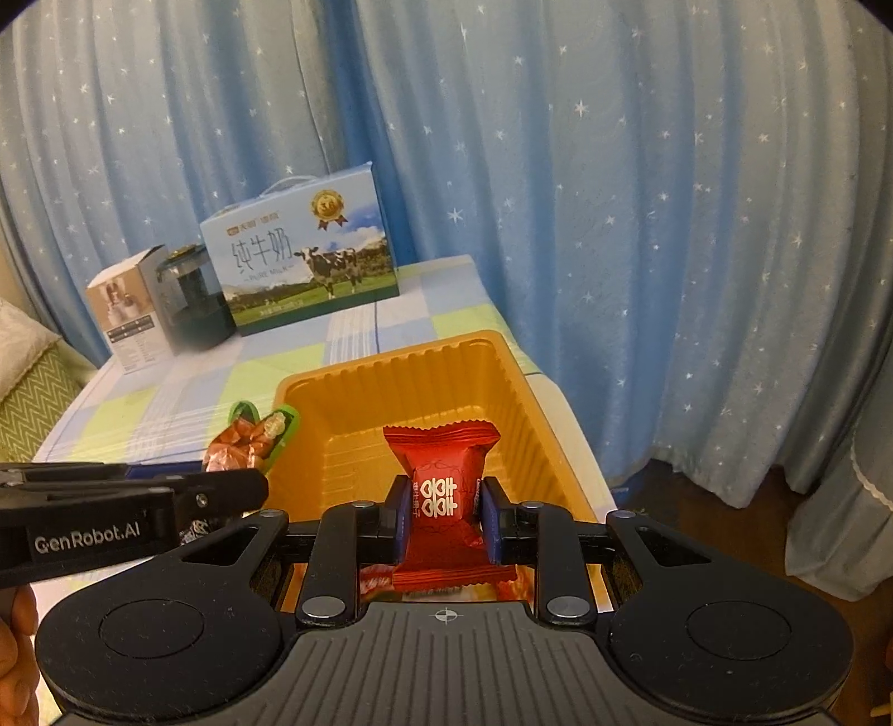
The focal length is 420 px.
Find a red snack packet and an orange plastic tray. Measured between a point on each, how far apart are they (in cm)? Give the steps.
Red snack packet: at (441, 459), depth ≈ 13.6 cm
Orange plastic tray: at (336, 459), depth ≈ 38.0 cm
Gap in the image plane ≈ 10.9 cm
Depth gap = 38.0 - 13.6 = 24.4 cm
Straight-line distance = √(gap in the image plane² + depth gap²) = √(10.9² + 24.4²) = 26.7 cm
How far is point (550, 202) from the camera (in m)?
0.706
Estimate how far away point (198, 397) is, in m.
0.511
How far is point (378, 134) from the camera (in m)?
0.709
